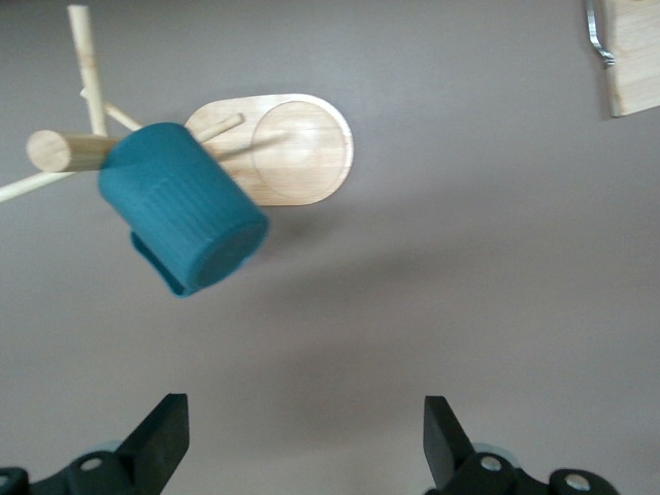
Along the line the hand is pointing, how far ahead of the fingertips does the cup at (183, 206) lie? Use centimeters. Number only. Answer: 9.9
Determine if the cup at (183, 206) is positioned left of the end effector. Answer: Yes.
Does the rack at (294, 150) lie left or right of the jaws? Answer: left
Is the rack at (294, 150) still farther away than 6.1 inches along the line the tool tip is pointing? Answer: Yes.
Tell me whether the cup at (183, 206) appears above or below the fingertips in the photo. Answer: Above.
